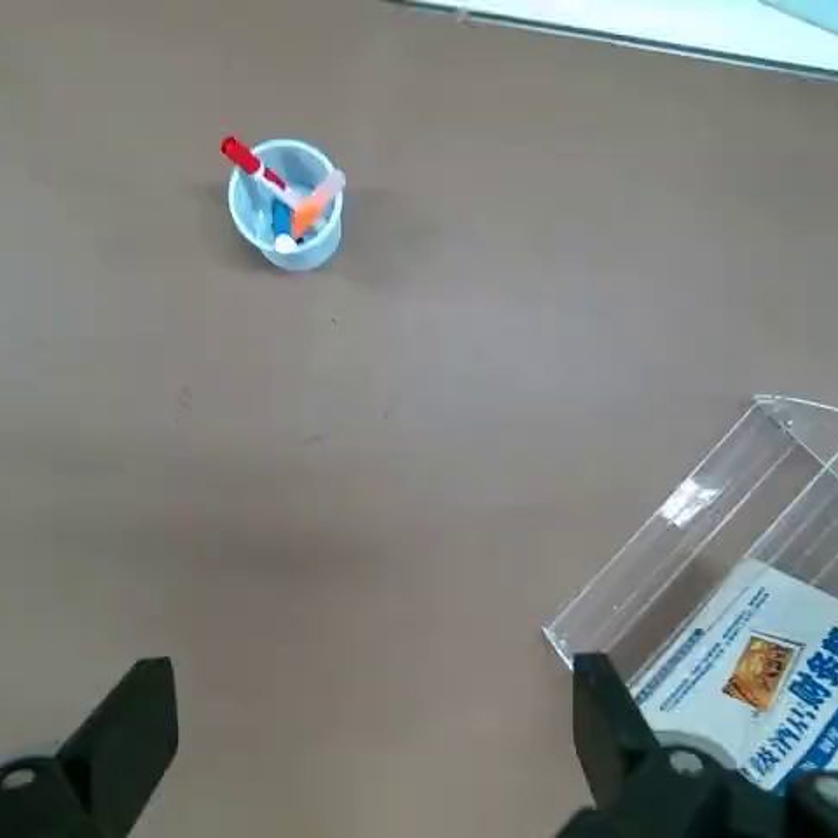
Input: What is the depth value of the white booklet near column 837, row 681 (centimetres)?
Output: Approximately 45.7 cm.
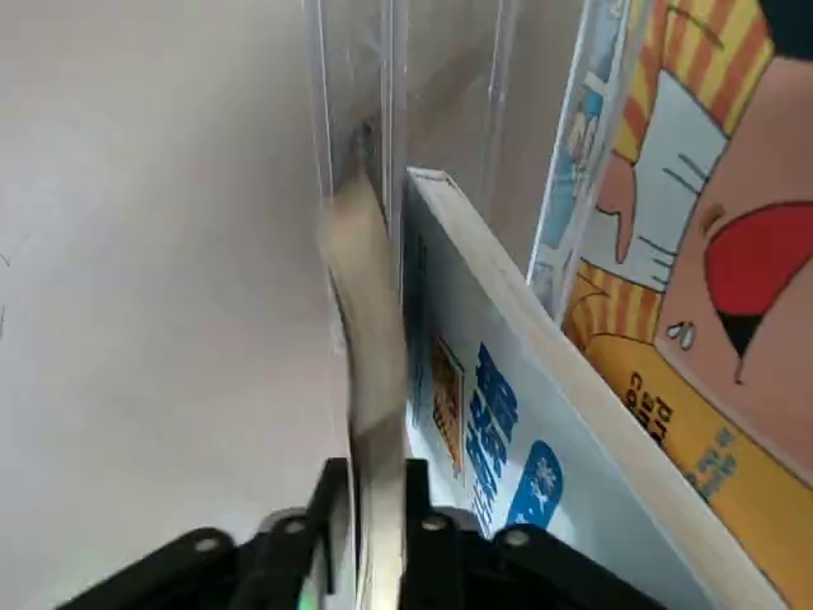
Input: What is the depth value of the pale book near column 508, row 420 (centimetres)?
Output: Approximately 15.5 cm.
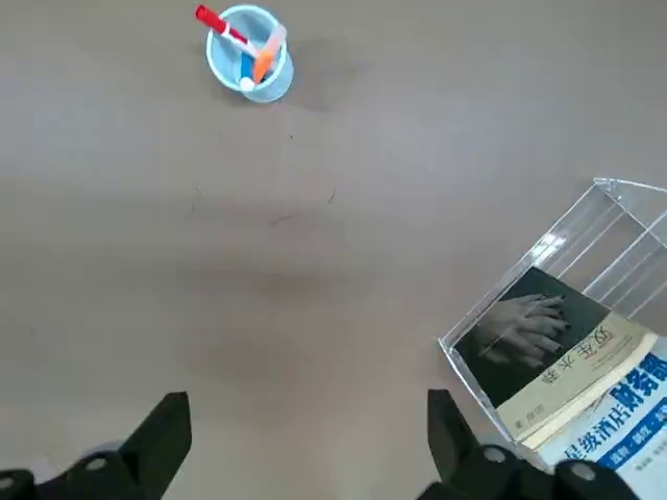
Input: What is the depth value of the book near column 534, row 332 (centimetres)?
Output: Approximately 48.6 cm.
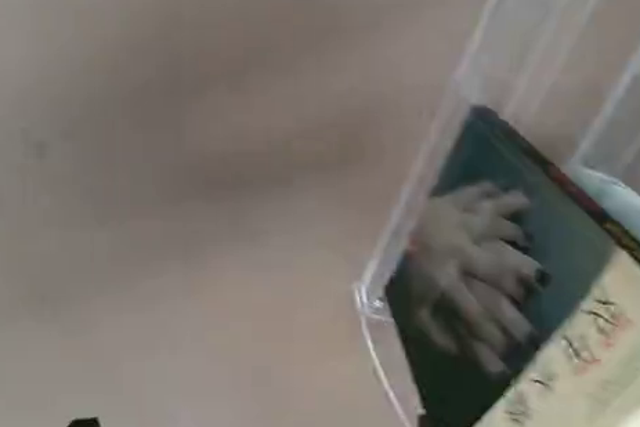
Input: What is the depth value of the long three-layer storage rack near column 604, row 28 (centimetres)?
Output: Approximately 32.5 cm.
